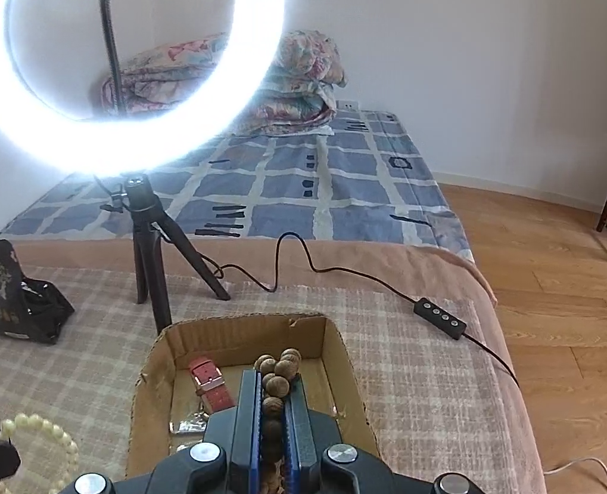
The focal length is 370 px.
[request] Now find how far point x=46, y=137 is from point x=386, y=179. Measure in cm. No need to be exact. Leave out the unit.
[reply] 72
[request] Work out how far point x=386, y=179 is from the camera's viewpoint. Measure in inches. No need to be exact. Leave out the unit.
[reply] 33
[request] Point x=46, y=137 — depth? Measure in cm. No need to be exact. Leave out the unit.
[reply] 24
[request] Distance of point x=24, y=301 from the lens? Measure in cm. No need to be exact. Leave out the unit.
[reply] 33
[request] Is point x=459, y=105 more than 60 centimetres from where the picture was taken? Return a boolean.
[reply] true
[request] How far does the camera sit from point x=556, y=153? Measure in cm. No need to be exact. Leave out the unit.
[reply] 144
